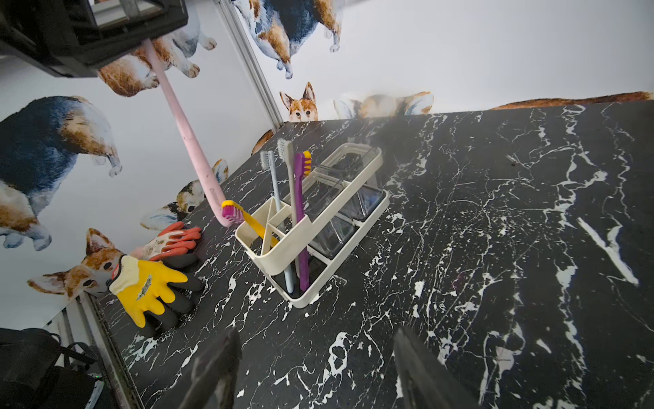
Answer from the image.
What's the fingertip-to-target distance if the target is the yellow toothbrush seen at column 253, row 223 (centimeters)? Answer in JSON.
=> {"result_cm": 19.1}
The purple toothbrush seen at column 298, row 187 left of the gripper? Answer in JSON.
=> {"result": true}
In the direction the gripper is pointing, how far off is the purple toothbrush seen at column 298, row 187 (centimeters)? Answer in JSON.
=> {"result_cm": 17.2}
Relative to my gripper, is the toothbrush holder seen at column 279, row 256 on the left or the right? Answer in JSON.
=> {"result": "left"}
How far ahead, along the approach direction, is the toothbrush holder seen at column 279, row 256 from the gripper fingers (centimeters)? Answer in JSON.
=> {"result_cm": 14.6}
